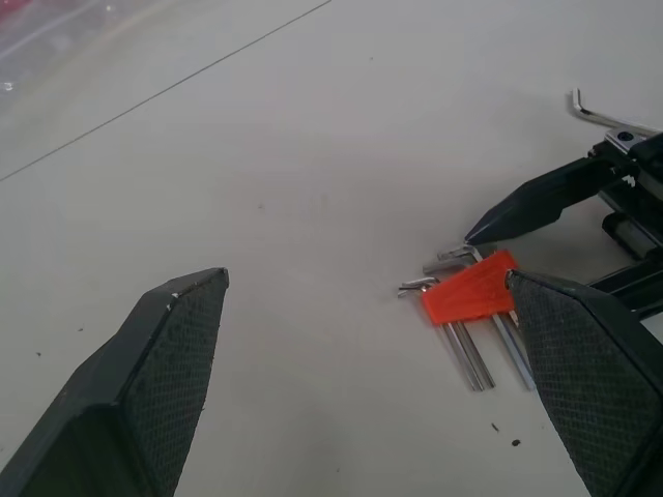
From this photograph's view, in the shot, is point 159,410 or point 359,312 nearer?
point 159,410

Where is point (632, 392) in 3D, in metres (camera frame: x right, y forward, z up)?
(0.045, 0.061, -0.021)

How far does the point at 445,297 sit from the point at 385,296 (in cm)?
2.6

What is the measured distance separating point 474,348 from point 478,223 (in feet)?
0.189

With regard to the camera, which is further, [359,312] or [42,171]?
[42,171]

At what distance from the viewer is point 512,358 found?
170 mm

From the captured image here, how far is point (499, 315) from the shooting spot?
176mm

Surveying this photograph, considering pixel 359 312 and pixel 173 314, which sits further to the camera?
pixel 359 312

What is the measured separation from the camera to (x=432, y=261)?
0.643 ft

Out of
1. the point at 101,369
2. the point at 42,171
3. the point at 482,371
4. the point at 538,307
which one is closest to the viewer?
the point at 101,369

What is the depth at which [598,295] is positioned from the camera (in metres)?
0.075

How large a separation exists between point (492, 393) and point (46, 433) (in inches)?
5.93

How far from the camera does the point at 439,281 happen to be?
0.615 ft

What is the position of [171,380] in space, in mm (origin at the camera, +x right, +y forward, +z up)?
(-27, 69, -22)

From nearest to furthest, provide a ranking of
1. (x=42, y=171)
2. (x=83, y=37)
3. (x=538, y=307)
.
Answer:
(x=538, y=307), (x=42, y=171), (x=83, y=37)

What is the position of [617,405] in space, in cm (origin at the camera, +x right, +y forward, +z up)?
(4.5, 6.3, -2.4)

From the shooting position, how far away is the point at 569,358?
0.077m

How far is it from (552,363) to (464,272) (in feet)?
0.324

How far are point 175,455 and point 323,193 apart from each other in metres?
0.160

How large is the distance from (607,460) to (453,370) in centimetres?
10.2

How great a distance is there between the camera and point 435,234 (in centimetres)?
20.5

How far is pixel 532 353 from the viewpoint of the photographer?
9.2 cm

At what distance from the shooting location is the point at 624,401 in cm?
6.2
